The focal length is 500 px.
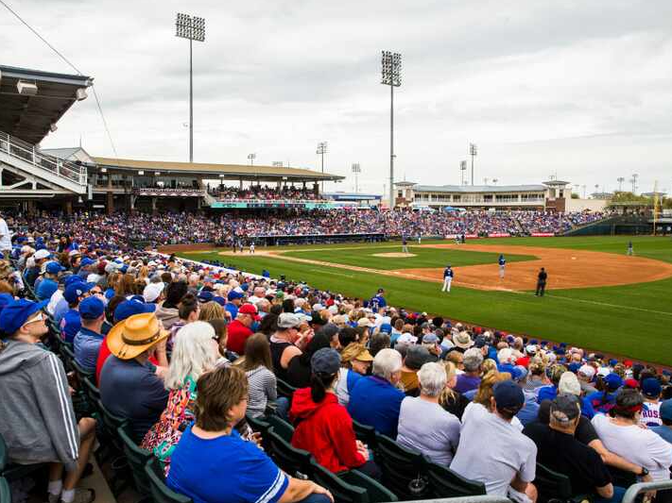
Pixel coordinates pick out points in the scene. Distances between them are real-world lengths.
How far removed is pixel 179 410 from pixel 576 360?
32.5 ft

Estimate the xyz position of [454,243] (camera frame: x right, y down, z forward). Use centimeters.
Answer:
(1348, -86, 5822)

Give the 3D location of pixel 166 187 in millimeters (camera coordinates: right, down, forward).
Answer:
(-20368, -7733, 59665)

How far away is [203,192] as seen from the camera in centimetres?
6107

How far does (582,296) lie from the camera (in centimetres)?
2517

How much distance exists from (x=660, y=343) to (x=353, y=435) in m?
16.3

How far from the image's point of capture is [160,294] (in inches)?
372

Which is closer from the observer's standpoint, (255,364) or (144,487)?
(144,487)

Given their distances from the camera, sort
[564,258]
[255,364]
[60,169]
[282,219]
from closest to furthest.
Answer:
[255,364] → [60,169] → [564,258] → [282,219]

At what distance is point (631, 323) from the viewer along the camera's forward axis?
778 inches

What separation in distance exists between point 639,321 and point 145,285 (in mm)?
18618

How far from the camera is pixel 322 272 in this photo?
32.4m

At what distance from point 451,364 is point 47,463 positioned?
170 inches

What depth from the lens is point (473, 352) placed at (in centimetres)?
644

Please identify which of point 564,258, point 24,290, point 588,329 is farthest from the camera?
point 564,258

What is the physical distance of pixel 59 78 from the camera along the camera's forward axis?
792 inches

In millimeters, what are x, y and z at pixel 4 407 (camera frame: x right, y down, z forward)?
(-2454, 1154, 3613)

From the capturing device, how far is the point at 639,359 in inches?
597

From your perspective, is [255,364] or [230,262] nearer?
[255,364]

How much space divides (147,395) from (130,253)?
23.9m

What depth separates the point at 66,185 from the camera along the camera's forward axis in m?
24.1

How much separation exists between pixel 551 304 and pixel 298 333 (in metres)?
19.0

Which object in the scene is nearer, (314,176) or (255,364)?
(255,364)
